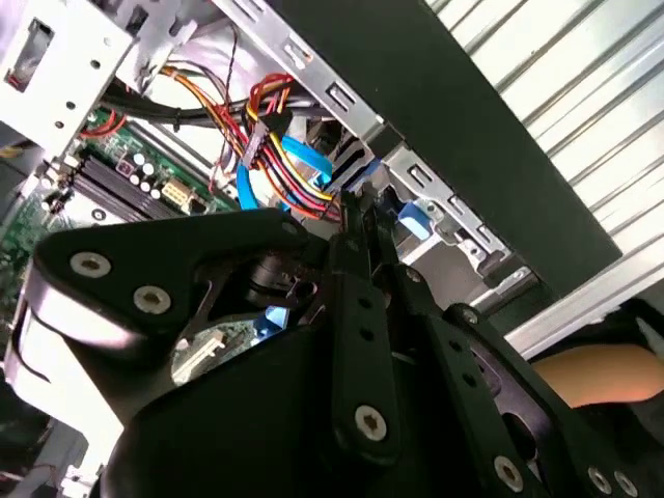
How much farther the spot at pixel (443, 260) is than the spot at pixel (375, 232) from the camera: 0.140 m.
Between the spot at pixel (528, 222) and the spot at pixel (93, 222), the one closer to the camera is the spot at pixel (528, 222).
The 3D distance between the spot at pixel (375, 232) and the spot at pixel (93, 222) comes to 0.307 m.
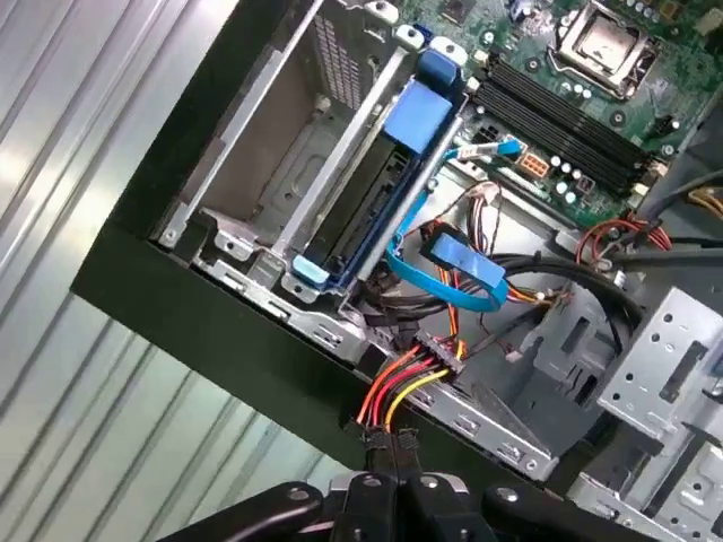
How much farther the spot at pixel (88, 36) is than the spot at pixel (703, 488) from the camera: 0.161 m.
Between the spot at pixel (503, 361) and the spot at pixel (408, 510), the one closer to the camera is the spot at pixel (408, 510).
The 3D distance between the spot at pixel (502, 472) and the spot at pixel (503, 361) comes to 0.178 m.
